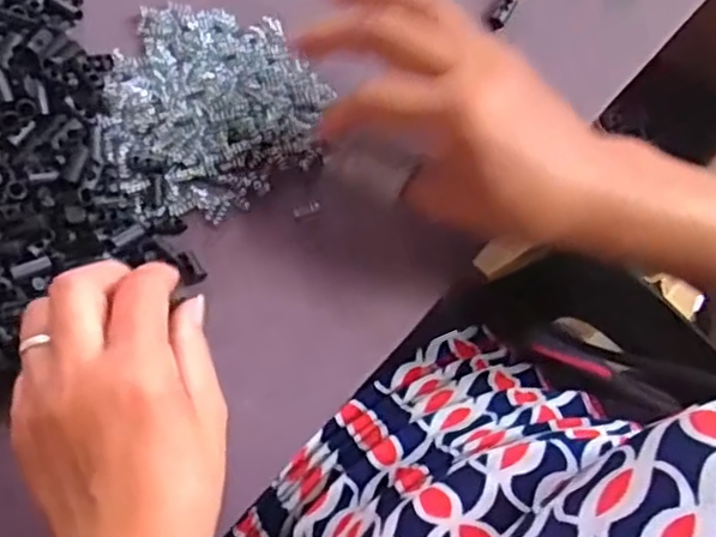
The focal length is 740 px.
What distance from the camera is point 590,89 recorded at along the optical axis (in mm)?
425

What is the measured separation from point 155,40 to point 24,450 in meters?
0.22

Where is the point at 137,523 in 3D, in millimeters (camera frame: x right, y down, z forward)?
(-83, 96, 278)

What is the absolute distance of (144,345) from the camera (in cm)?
28.0

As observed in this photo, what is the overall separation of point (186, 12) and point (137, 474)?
243mm

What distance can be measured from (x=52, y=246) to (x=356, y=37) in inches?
6.95

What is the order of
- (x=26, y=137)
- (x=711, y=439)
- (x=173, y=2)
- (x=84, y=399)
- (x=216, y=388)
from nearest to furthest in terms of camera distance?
(x=711, y=439) → (x=84, y=399) → (x=216, y=388) → (x=26, y=137) → (x=173, y=2)

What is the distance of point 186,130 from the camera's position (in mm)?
371

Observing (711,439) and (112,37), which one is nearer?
(711,439)

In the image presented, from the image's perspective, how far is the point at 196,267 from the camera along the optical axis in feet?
1.19

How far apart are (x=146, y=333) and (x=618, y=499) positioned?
17.7 centimetres

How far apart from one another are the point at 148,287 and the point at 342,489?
0.489 feet

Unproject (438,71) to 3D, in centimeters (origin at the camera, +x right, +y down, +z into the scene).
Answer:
(3.3, -8.1, 30.2)

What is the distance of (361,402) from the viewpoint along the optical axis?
41.9 centimetres

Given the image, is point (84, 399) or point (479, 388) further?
point (479, 388)

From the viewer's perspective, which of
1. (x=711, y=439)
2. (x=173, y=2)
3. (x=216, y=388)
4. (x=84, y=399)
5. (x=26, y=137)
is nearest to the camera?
(x=711, y=439)

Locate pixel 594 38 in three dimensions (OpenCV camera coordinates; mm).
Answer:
(135, -131, 423)

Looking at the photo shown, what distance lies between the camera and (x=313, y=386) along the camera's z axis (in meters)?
0.36

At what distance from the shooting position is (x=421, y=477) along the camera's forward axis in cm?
34.5

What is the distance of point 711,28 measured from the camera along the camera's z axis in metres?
0.84

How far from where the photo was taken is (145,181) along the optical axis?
14.49 inches

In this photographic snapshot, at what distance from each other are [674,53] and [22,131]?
775 millimetres

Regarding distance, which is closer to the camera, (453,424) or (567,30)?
(453,424)
